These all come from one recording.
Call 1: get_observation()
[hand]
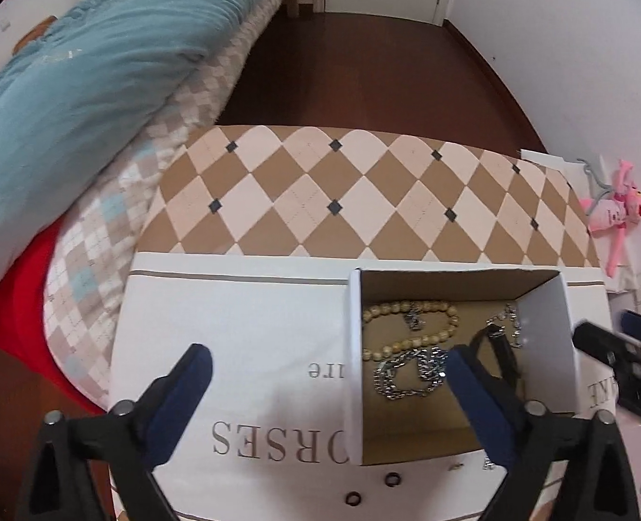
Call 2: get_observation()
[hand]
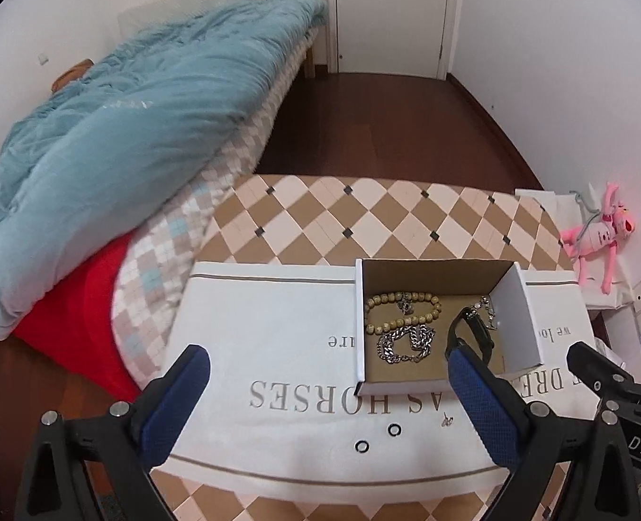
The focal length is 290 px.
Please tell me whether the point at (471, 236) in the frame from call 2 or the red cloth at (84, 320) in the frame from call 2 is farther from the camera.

I'd go with the point at (471, 236) in the frame from call 2.

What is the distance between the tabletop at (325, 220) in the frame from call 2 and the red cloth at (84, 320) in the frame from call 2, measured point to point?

Just about 14.3 in.

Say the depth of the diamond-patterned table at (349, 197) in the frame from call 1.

I'd estimate 11.3 in.

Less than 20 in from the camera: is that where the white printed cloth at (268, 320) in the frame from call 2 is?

yes

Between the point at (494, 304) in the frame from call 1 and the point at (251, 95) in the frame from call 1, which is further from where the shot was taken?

That would be the point at (251, 95) in the frame from call 1.

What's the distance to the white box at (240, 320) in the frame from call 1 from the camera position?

About 9.3 in from the camera.

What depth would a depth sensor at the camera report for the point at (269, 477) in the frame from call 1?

Its depth is about 7.2 in.

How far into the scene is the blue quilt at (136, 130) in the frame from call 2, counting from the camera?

12.7 in or so.

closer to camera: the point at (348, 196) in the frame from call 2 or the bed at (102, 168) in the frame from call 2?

the bed at (102, 168) in the frame from call 2

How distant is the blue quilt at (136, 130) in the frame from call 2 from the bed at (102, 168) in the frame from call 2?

Estimated: 3.0 in.

